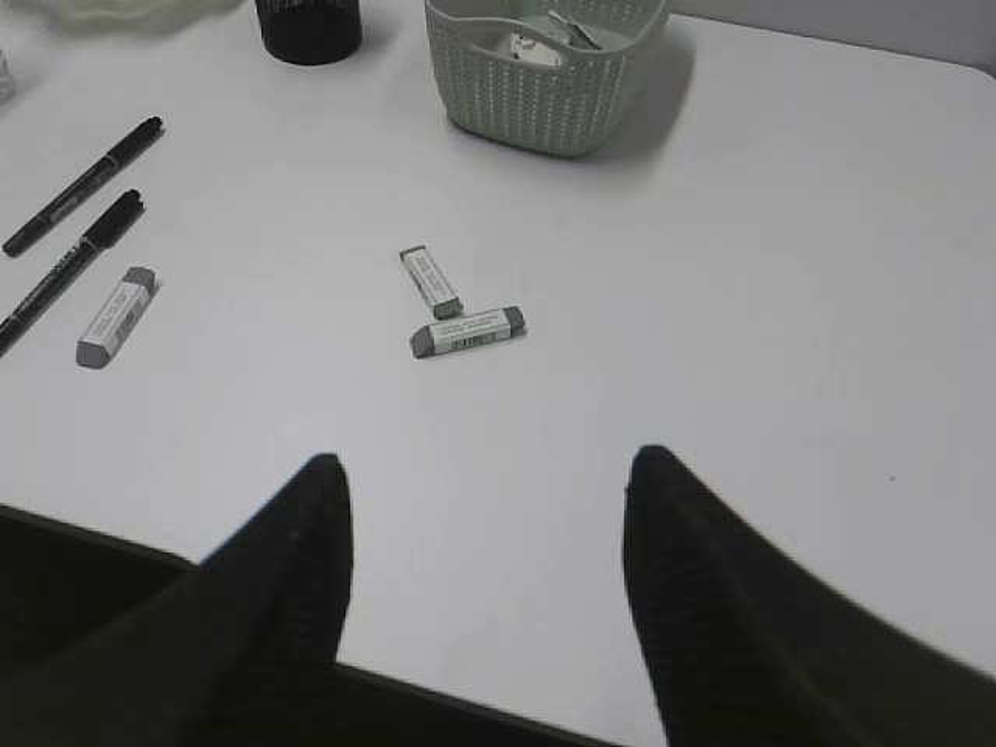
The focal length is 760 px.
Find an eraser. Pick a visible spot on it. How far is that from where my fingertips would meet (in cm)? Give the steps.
Where the fingertips would meet: at (493, 505), depth: about 12.1 cm
Eraser: at (495, 326), depth: about 42.8 cm
Forward = object depth - fingertip depth = 42.8 - 12.1 = 30.7 cm
Right of the fingertips: about -0.2 cm
Down from the fingertips: about -3.6 cm
Total distance = sqrt(forward^2 + right^2 + down^2) = sqrt(30.7^2 + (-0.2)^2 + (-3.6)^2) = 30.9 cm
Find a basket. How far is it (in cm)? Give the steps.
Position in the image: (562, 109)
Opposite edges: (436, 78), (645, 78)
Size in pixels = 645 - 436 = 209 px
Physical size: about 13.9 cm
Depth = focal length * physical size / size in pixels = 760 * 13.9 / 209 = 50.5 cm
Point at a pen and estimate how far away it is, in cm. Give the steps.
Position in the image: (115, 159)
Opposite edges: (8, 252), (161, 120)
Size in pixels = sqrt((161 - 8)^2 + (252 - 120)^2) = 202 px
Physical size: about 13.8 cm
Depth = focal length * physical size / size in pixels = 760 * 13.8 / 202 = 51.9 cm
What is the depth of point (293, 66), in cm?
59.1
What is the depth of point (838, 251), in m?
0.493
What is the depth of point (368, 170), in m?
0.521
